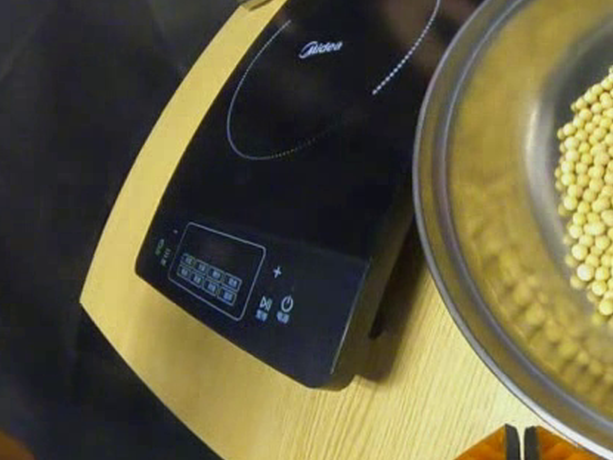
Are the camera and the wide steel pot at (507, 132) separated by more than 9 centimeters?
[1] Yes [2] No
1
From the camera, how far is pixel (526, 14)?
[1] 38.9 centimeters [2] 9.6 centimeters [3] 4.8 centimeters [4] 19.3 centimeters
4
Is pixel (383, 457) in excess of 13 centimeters from the lens?
[1] Yes [2] No
1
Tell me the distance from the camera to pixel (362, 348).
[1] 22.5 centimeters [2] 12.5 centimeters
1
Which one is more in the foreground, pixel (535, 18) or pixel (290, 76)?
[1] pixel (535, 18) [2] pixel (290, 76)
1
Checking: how far is pixel (500, 88) from my camera right now?
[1] 20.3 centimeters [2] 11.1 centimeters
1
please estimate depth for pixel (591, 90)
[1] 44.0 centimeters [2] 20.1 centimeters [3] 9.2 centimeters
2
